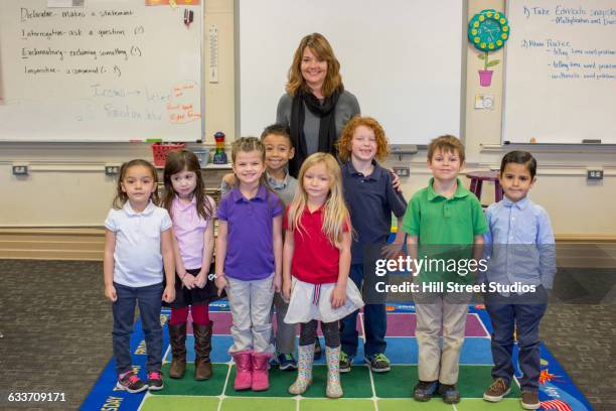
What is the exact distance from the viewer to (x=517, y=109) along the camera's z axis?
4.28 m

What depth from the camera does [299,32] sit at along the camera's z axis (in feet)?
13.9

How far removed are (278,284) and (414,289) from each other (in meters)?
0.54

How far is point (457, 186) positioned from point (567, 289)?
197 cm

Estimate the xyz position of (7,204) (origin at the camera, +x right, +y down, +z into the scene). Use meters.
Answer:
(-2.24, 0.00, 4.55)

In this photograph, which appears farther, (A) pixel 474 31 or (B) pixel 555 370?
(A) pixel 474 31

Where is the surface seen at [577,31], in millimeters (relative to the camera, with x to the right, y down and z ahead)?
(1845, -1190, 4184)

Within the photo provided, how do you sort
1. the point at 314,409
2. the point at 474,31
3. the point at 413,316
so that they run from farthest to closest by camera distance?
the point at 474,31 → the point at 413,316 → the point at 314,409

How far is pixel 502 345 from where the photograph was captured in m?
2.39

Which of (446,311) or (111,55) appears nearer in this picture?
(446,311)

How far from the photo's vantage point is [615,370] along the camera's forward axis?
273 centimetres

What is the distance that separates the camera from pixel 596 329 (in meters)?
3.21

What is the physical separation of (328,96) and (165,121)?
1986 millimetres

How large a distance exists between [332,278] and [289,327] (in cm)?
38

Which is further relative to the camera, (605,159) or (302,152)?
(605,159)

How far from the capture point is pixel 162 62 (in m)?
4.31

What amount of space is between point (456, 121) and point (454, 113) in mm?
58

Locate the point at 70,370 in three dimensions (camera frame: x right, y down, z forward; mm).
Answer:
(-1050, 729, 2705)

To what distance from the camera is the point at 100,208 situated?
14.8ft

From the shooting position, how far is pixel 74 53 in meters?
4.31

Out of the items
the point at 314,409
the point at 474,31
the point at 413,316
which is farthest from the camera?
the point at 474,31

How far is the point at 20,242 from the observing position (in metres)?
4.55

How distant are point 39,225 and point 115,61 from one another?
1.35 meters
